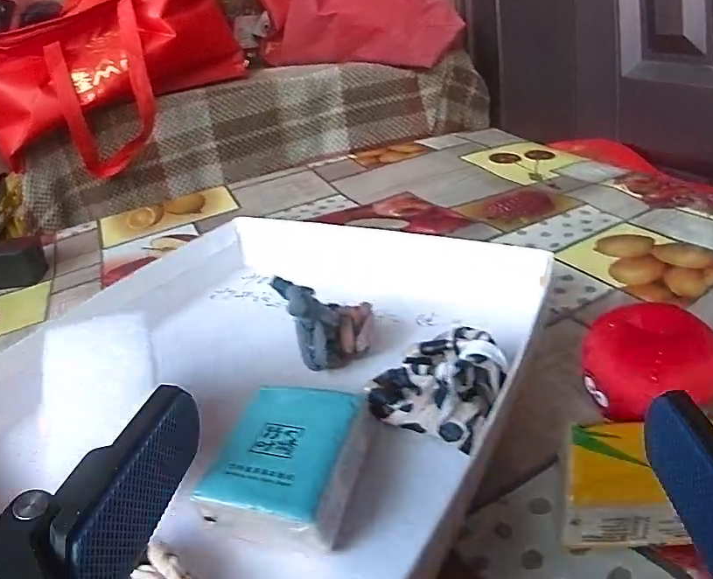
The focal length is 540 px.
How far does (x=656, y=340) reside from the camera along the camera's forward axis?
0.209 meters

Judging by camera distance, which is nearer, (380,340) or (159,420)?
(159,420)

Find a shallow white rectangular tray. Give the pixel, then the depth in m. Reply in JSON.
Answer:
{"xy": [499, 377], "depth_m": 0.225}

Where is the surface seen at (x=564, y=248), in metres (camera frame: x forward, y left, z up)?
(0.403, -0.164, 0.031)

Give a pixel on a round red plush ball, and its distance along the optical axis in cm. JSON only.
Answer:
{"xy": [656, 355], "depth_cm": 20.2}

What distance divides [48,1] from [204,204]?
0.503 meters

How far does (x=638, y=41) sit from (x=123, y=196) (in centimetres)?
84.5

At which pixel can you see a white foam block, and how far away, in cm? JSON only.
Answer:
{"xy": [96, 368], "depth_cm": 20.1}

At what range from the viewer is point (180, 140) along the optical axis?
70.8 centimetres

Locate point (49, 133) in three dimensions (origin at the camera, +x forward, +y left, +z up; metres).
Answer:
(0.627, 0.425, 0.200)

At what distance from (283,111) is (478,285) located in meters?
0.519

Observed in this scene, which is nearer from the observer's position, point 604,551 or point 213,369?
point 604,551

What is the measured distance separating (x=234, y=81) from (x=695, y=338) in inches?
28.24

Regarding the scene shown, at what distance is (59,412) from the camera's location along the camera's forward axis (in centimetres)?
18.9

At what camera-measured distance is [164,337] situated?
0.343m

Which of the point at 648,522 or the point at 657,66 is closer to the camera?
the point at 648,522

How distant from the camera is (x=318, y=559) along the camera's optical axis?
18.3 cm

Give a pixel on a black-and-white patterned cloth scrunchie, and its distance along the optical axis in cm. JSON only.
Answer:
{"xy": [442, 386], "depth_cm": 22.2}

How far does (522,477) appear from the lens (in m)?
0.212

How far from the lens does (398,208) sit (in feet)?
1.737

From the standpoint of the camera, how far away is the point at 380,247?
367 mm

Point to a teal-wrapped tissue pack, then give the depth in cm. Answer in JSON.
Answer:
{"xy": [280, 464], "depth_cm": 19.2}
